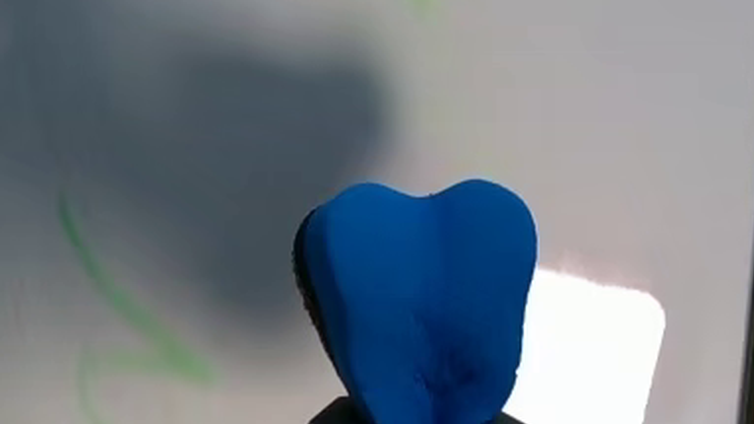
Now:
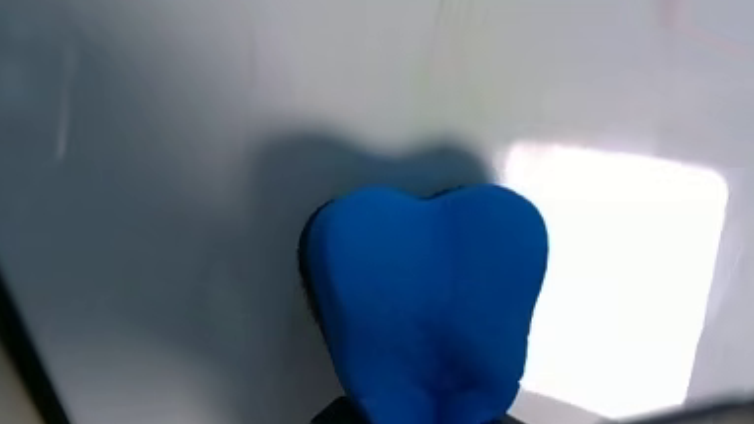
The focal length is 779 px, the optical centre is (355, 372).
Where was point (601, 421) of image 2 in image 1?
out of view
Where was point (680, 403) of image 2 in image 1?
out of view
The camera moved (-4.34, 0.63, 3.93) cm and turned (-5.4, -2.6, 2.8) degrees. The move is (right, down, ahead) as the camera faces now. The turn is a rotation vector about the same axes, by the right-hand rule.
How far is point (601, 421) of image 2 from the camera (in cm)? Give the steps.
Match in image 1: out of view, so can't triangulate
Estimated depth ≈ 14.3 cm
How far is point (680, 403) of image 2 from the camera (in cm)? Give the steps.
Match in image 1: out of view, so can't triangulate
Estimated depth ≈ 14.4 cm
